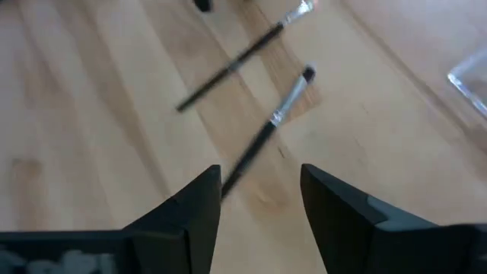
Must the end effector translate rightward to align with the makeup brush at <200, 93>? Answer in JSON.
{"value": false}
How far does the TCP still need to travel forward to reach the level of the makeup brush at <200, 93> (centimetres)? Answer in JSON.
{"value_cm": 9.9}
